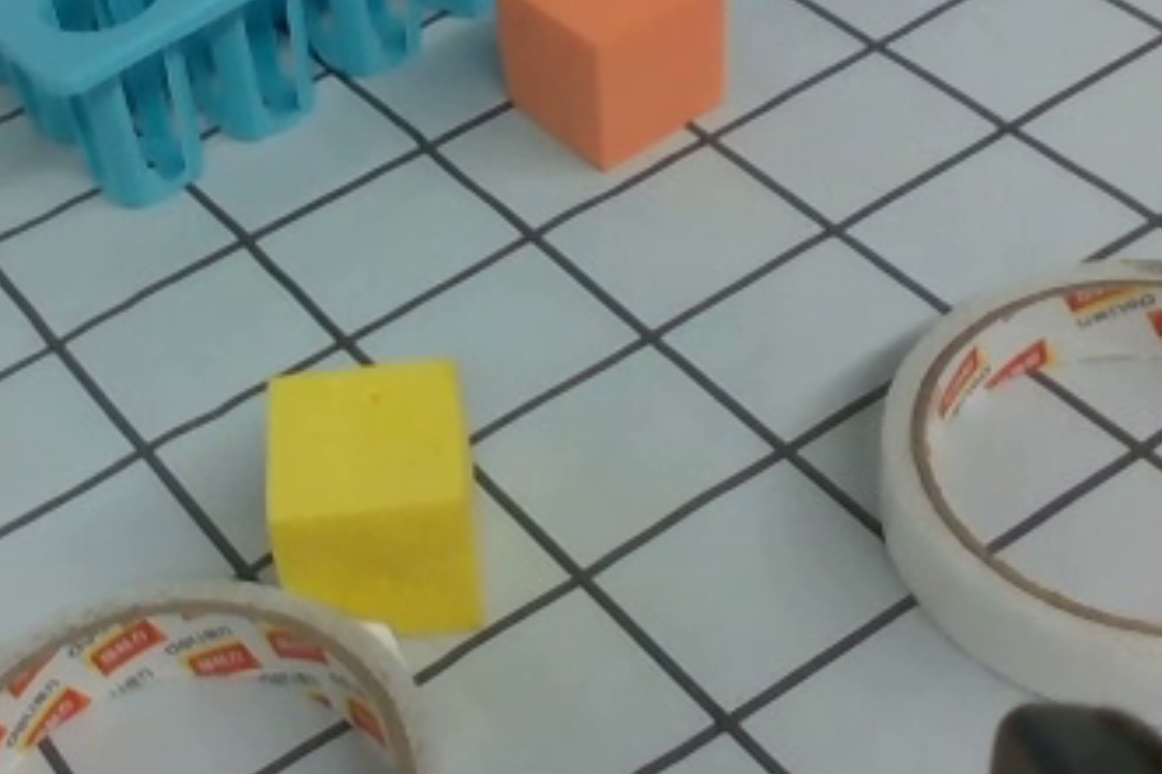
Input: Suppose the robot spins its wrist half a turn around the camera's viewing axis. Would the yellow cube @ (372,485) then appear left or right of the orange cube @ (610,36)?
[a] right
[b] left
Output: [a] right
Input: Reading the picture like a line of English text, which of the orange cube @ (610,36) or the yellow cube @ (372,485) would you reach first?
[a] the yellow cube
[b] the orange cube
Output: [a] the yellow cube
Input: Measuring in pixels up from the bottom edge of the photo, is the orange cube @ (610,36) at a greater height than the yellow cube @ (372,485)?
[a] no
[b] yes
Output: [b] yes
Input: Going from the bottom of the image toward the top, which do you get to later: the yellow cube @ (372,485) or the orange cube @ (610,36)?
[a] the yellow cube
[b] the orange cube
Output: [b] the orange cube
